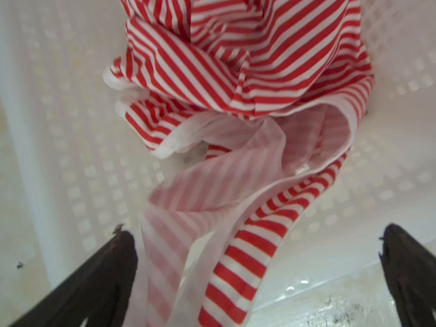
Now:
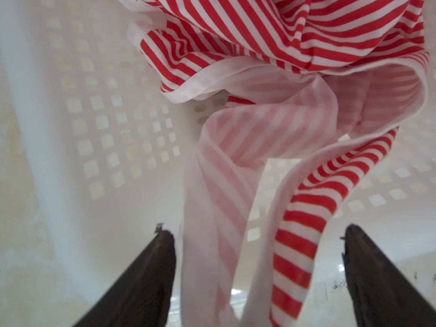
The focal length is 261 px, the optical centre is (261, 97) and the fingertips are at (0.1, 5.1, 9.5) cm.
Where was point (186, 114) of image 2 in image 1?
[176, 166]
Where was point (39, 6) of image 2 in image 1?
[42, 104]
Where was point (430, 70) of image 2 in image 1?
[387, 91]
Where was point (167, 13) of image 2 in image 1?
[141, 87]
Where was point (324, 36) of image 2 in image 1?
[265, 85]
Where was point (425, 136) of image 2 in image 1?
[381, 154]
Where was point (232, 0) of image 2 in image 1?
[184, 69]
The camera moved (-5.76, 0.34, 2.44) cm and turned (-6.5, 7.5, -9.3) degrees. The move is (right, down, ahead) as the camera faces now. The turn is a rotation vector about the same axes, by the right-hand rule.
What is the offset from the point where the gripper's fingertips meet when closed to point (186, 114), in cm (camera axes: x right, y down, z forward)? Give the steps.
In image 1: (176, 166)
Lens distortion: small
With the camera's turn undone = (176, 166) rotated by (6.5, -7.5, 9.3) degrees = (130, 120)
Disparity in x = 130 - 186 = -56 px
Pixels from centre = 130 - 261 = -131 px
Depth = (focal length · move right - pixels from centre · move ahead) / disparity = (261 · (-5.76) - (-131) · 2.44) / (-56) = (-1503.36 - (-319.64)) / (-56) = -1183.72 / (-56) = 21.1 cm
Right of the camera = (x - centre x) · depth / focal length = (186 - 261) · 21.1 / 261 = -6.1 cm
Down from the camera = (y - centre y) · depth / focal length = (114 - 97) · 21.1 / 261 = 1.4 cm
From the fingertips = (right, down, depth) - fingertips = (-6.1, 1.4, 21.1) - (0.1, 5.1, 9.5) = (-6.2, -3.7, 11.6) cm
Between the fingers? no
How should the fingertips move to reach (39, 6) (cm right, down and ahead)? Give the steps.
In image 1: (42, 104)
Lens distortion: small
With the camera's turn undone = (42, 104) rotated by (6.5, -7.5, 9.3) degrees = (-22, 29)
Disparity in x = -22 - 39 = -61 px
Pixels from centre = -22 - 261 = -283 px
Depth = (focal length · move right - pixels from centre · move ahead) / disparity = (261 · (-5.76) - (-283) · 2.44) / (-61) = (-1503.36 - (-690.52)) / (-61) = -812.84 / (-61) = 13.3 cm
Right of the camera ≈ -11.3 cm
Down from the camera ≈ -4.3 cm
From the fingertips = (right, down, depth) - fingertips = (-11.3, -4.3, 13.3) - (0.1, 5.1, 9.5) = (-11.4, -9.4, 3.8) cm
Between the fingers? no
